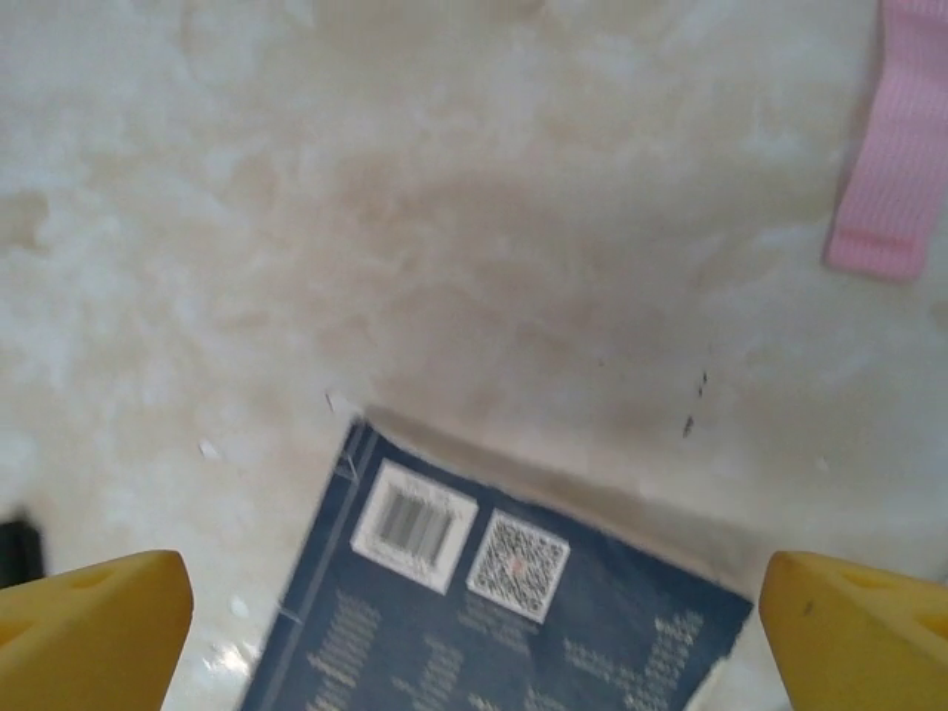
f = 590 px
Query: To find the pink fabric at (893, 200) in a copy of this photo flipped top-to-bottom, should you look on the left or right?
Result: right
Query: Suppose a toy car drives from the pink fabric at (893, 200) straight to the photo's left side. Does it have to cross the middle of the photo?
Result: yes
